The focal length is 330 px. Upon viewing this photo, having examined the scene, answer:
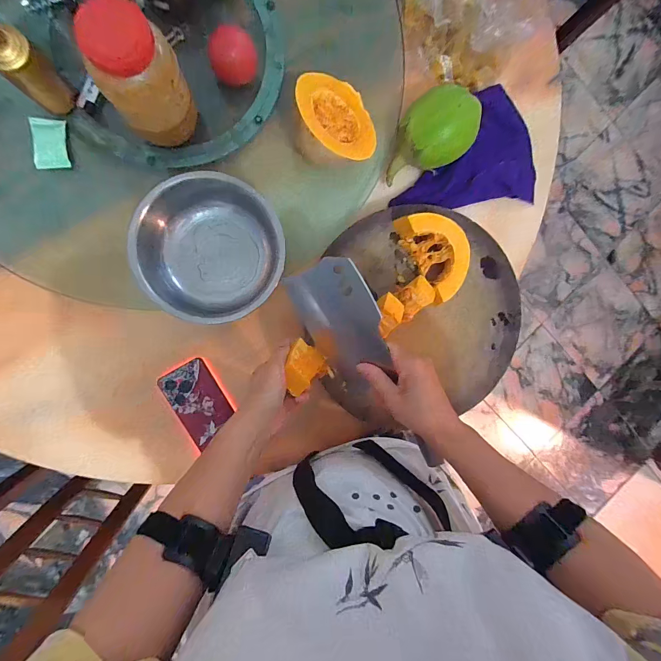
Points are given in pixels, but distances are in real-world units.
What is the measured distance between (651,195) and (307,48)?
1.73 metres

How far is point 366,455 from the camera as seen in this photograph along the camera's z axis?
43.6cm

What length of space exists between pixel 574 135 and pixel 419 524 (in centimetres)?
174.0

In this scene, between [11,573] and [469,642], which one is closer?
[469,642]

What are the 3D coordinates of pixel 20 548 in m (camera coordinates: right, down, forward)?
(-0.492, 0.345, 0.526)

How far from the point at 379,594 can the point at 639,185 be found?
1.97 metres

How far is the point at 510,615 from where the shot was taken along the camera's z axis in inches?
7.76

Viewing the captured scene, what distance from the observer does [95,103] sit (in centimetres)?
47.9

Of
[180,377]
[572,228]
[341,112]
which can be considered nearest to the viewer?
[341,112]

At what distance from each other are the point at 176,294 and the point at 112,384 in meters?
0.19

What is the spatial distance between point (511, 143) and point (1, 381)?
2.987ft

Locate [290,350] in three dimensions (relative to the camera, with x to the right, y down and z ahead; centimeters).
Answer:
(-5.1, 2.6, 42.9)

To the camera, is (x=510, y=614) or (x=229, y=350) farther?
(x=229, y=350)

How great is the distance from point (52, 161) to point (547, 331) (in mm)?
1661

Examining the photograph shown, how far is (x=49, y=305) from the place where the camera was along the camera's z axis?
0.50m

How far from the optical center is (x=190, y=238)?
0.51 meters

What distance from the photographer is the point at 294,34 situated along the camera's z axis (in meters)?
0.52

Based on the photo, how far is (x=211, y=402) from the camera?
538 mm

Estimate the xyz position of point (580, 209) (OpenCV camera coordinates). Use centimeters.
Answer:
(105.3, -50.8, 139.9)

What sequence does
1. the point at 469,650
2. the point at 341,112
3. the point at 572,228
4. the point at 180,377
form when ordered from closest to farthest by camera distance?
the point at 469,650 < the point at 341,112 < the point at 180,377 < the point at 572,228

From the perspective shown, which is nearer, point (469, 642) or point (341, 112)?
point (469, 642)

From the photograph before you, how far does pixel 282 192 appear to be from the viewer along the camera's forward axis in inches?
20.96

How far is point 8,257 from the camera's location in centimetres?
47.9
